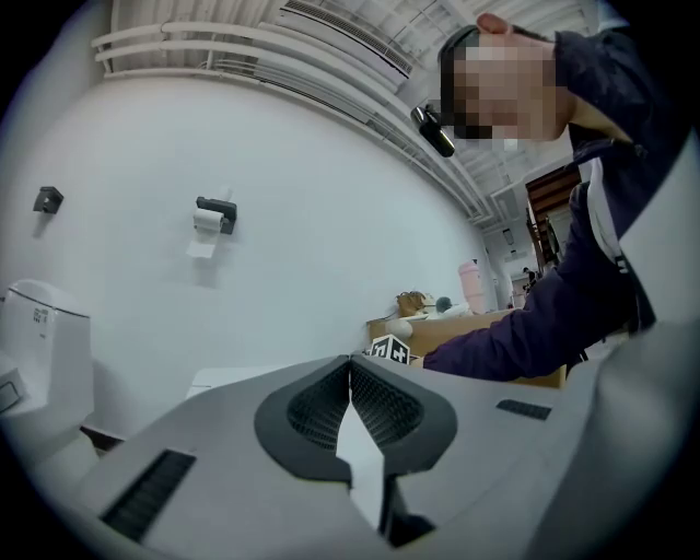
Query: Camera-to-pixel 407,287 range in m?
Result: It's 1.251 metres away.
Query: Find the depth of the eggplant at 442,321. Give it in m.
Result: This photo doesn't show any eggplant.
